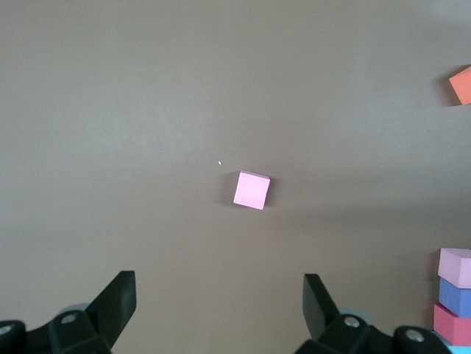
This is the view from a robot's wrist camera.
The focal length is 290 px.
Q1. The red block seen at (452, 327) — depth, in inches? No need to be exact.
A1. 23 inches from the camera.

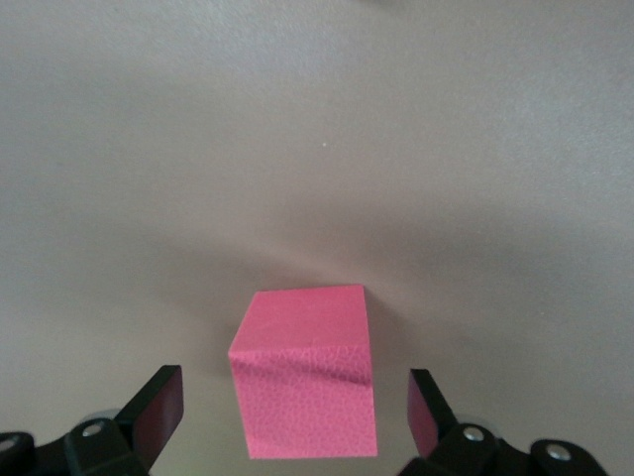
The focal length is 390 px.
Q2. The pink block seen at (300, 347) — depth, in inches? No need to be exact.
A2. 6 inches from the camera.

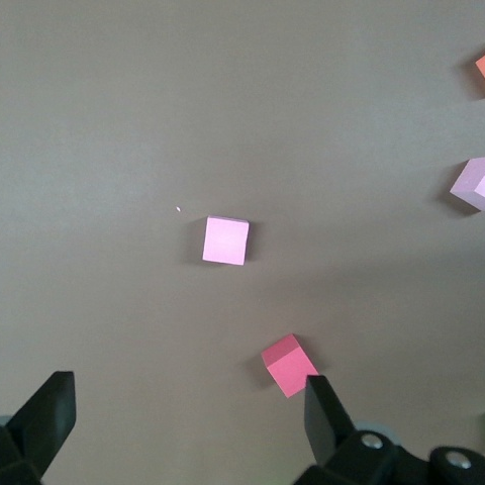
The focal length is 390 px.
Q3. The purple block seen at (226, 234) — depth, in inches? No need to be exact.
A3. 22 inches from the camera.

